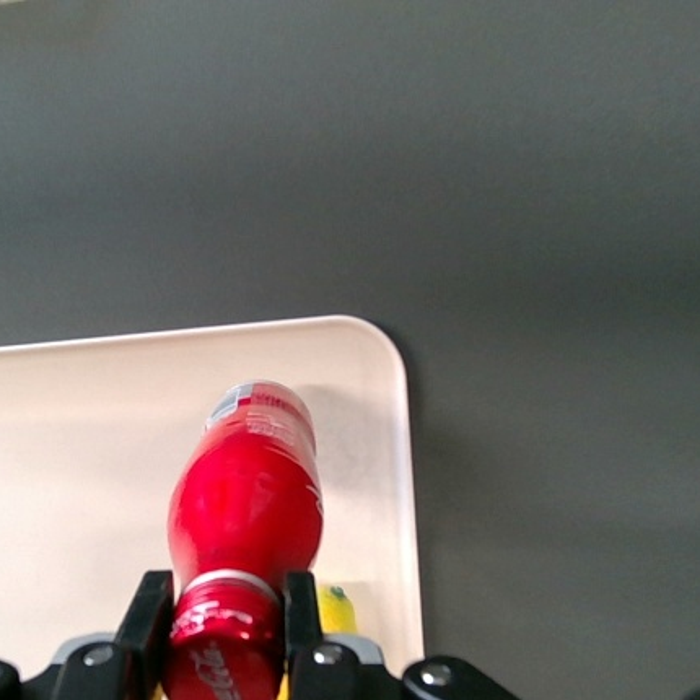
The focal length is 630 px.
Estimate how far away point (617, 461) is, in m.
0.307
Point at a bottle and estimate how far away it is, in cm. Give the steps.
Location: (246, 497)
Edge pixels: (172, 552), (313, 557)
Size in the image = sqrt((313 - 172)**2 + (557 - 552)**2) = 141 px
Real size ~ 3.8 cm
Depth = focal length * real size / size in the image = 630 * 3.8 / 141 = 17.0 cm
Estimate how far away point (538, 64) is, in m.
0.303
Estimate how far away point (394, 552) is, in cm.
33.2
